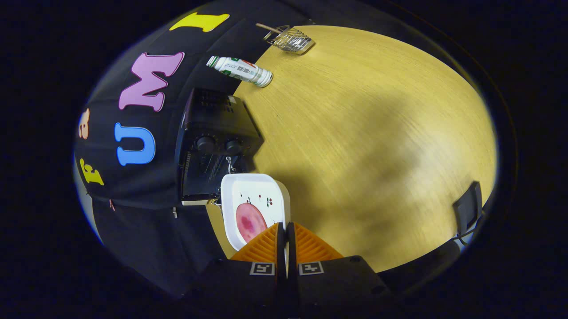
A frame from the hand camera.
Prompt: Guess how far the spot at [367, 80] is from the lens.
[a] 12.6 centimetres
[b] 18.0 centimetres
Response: b

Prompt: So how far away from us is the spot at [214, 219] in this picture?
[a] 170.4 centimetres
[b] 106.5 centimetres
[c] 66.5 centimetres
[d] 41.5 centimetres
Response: c

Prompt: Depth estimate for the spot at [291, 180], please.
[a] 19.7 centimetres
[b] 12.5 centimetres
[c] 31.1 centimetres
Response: c

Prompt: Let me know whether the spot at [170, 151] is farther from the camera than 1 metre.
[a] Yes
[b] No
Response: b

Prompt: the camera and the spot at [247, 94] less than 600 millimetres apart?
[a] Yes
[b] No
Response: a

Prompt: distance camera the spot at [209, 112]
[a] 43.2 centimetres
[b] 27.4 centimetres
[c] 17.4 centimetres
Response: b

